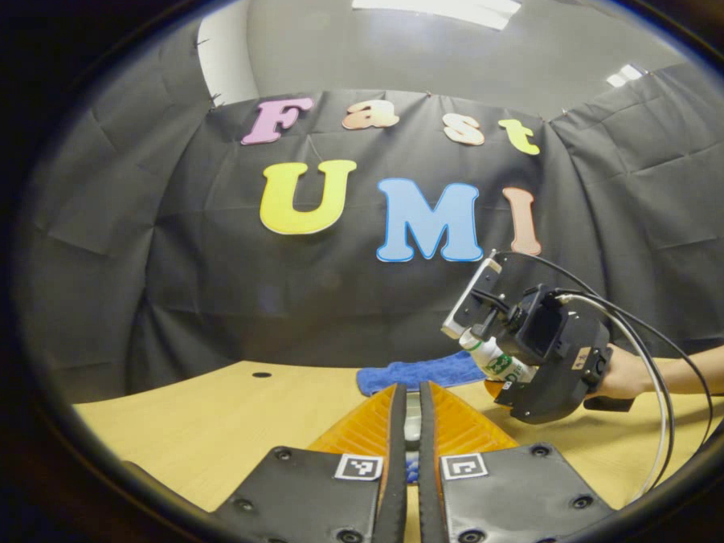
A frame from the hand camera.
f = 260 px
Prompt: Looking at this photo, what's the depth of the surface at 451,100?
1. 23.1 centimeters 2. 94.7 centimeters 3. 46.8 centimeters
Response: 2

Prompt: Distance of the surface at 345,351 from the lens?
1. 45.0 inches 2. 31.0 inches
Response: 2

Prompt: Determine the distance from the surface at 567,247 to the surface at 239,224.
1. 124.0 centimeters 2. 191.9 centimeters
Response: 1

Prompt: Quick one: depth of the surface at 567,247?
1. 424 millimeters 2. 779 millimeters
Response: 2

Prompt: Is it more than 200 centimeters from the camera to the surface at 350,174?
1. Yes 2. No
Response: 2

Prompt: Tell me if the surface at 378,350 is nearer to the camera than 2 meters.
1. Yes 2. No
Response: 1

